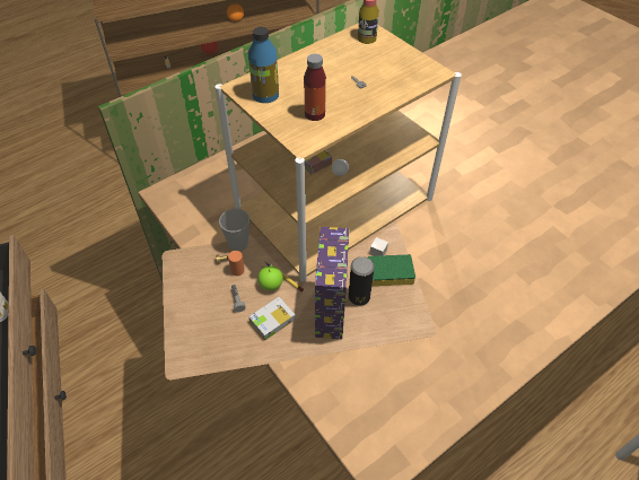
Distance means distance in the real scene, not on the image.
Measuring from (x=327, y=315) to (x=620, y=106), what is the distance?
125.4 cm

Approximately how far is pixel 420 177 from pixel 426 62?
41.4 centimetres

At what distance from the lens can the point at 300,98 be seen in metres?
1.230

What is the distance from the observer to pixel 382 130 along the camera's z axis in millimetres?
1466

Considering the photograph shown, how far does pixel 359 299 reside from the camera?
1.363 meters

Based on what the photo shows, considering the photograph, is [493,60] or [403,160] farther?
[493,60]

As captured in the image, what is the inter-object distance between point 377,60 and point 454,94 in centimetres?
19.1

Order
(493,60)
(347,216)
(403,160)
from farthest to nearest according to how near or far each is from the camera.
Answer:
1. (493,60)
2. (347,216)
3. (403,160)

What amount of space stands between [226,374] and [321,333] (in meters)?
0.833

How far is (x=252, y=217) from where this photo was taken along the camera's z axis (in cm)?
154.6

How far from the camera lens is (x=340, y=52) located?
4.386 feet

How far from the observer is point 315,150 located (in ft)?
3.706

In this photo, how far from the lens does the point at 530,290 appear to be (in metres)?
1.420

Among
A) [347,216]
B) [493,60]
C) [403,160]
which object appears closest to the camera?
[403,160]

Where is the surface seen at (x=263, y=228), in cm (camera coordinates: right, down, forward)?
(-14.9, -3.0, 152.2)

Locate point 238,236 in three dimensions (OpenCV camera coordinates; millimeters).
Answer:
(-202, -9, 1428)

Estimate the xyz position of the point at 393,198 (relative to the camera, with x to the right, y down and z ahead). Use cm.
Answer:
(20.4, -11.6, 159.2)

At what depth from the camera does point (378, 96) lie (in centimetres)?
123.5

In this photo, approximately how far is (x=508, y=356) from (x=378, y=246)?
1.291 ft

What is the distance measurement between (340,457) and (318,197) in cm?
56.1

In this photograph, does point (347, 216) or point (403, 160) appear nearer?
point (403, 160)

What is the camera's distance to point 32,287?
2254mm
